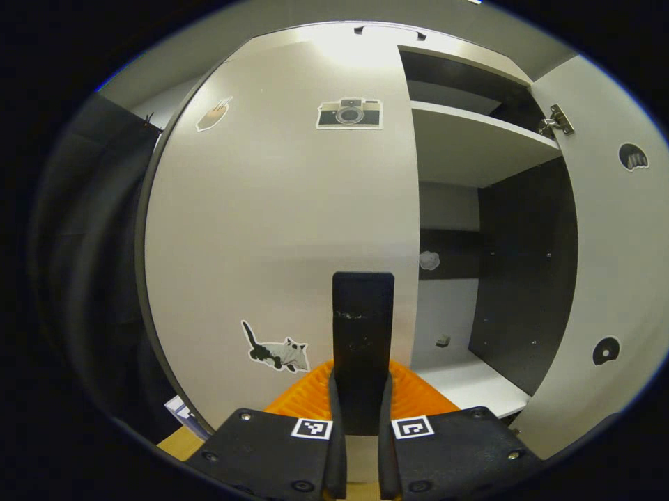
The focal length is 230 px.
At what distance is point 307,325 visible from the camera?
0.150 metres

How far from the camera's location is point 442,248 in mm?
436

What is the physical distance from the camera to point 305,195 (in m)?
0.152

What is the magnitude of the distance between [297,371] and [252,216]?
140 millimetres

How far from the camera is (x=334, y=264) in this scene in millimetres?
149

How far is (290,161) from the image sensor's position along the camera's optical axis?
0.153 m

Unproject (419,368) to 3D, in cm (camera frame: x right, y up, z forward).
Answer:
(17.9, -29.8, 40.2)

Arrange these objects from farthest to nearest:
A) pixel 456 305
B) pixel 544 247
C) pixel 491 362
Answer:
pixel 456 305 → pixel 491 362 → pixel 544 247

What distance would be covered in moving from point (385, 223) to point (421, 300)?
0.366 metres

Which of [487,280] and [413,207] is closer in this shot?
[413,207]

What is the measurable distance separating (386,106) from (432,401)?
23.5 cm

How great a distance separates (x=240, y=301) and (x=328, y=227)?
9.1cm

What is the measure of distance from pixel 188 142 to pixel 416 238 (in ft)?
0.763

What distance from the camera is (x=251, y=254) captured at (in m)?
0.154

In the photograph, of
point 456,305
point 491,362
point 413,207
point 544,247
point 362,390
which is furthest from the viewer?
point 456,305

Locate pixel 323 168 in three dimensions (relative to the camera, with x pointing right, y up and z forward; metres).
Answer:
(-0.009, 0.067, 0.151)

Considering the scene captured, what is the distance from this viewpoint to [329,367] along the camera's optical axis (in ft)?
0.408

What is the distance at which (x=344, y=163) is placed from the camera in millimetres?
150

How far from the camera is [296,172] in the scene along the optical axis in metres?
0.152

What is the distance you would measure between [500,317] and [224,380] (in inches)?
18.51

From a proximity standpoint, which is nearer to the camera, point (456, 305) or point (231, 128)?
point (231, 128)

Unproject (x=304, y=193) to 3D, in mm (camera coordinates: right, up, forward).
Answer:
(-22, 45, 152)

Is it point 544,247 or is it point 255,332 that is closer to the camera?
point 255,332
